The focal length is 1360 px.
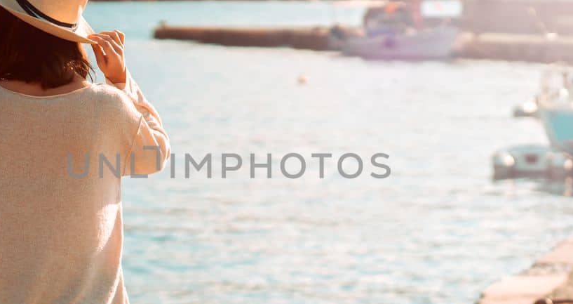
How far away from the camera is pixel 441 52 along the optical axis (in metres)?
79.0

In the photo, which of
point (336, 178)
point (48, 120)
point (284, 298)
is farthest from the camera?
point (336, 178)

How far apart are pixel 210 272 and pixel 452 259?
3610 mm

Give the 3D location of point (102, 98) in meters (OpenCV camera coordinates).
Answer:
(-0.44, -0.13, 3.28)

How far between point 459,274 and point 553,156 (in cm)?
1181

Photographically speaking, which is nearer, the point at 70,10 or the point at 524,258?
the point at 70,10

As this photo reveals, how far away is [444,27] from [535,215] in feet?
183

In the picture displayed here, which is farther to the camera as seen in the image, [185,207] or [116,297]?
[185,207]

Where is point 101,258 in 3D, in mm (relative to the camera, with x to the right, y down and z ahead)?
(-460, 263, 3376)

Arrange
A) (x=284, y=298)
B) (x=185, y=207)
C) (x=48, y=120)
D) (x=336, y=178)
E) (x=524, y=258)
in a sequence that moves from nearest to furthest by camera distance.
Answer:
1. (x=48, y=120)
2. (x=284, y=298)
3. (x=524, y=258)
4. (x=185, y=207)
5. (x=336, y=178)

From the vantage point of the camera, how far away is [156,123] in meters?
3.47

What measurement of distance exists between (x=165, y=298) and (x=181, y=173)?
51.3 feet

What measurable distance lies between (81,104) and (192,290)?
13.6m

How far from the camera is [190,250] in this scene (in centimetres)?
2010

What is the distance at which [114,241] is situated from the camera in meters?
3.43

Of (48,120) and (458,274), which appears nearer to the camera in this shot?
(48,120)

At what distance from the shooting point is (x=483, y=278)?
58.2 ft

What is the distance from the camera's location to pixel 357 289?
1684cm

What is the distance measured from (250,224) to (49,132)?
65.7 ft

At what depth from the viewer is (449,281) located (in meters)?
17.3

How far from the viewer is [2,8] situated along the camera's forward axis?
335cm

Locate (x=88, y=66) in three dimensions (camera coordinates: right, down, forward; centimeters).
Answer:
(-50, -22, 342)

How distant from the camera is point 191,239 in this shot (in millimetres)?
21352
